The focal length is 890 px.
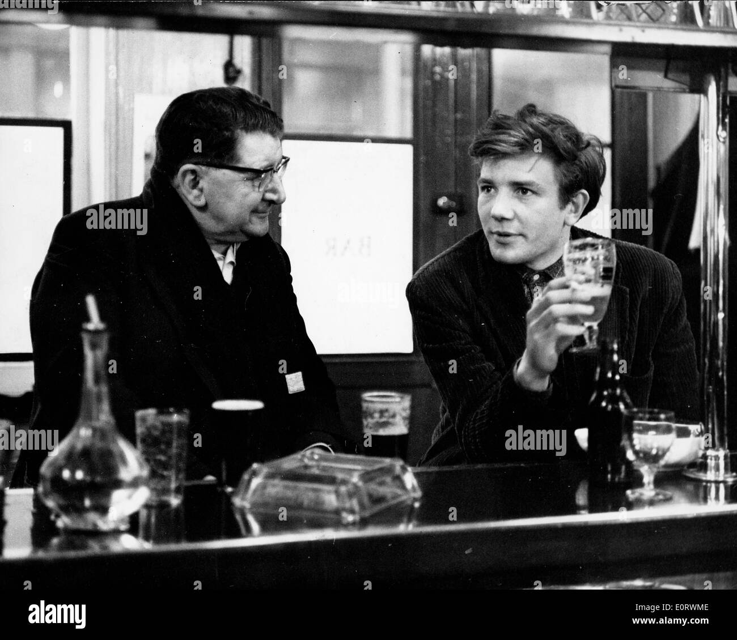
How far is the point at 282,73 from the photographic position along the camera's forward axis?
3711 millimetres

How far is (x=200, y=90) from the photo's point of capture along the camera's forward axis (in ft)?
7.72

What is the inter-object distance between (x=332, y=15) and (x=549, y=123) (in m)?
0.87

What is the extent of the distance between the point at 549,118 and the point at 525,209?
240 mm

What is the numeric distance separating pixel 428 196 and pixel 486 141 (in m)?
1.59

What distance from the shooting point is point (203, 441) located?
2.14 m

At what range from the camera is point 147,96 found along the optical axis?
361 centimetres

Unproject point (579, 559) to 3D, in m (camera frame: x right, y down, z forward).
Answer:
(0.29, 0.33, 1.23)

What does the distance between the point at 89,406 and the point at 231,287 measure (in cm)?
134

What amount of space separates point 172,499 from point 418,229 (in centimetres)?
257

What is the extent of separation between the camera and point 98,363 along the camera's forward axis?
1051 mm

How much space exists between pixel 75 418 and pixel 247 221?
0.66 m

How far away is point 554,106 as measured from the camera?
400 cm

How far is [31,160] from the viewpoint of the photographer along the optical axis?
3473mm

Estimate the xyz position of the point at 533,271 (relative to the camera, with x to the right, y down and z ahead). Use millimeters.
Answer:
(414, -123, 2242)

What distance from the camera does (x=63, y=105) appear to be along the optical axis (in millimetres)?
3605

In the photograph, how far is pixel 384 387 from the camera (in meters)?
3.65

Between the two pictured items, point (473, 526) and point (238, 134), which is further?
point (238, 134)

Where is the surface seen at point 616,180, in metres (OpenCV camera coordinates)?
(1.10, -0.62, 3.97)

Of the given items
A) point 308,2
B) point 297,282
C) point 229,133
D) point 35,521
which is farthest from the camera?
point 297,282

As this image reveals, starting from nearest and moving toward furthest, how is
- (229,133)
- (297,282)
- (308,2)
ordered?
(308,2)
(229,133)
(297,282)

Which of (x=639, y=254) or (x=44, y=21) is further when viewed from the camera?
(x=639, y=254)

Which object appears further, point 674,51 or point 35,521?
point 674,51
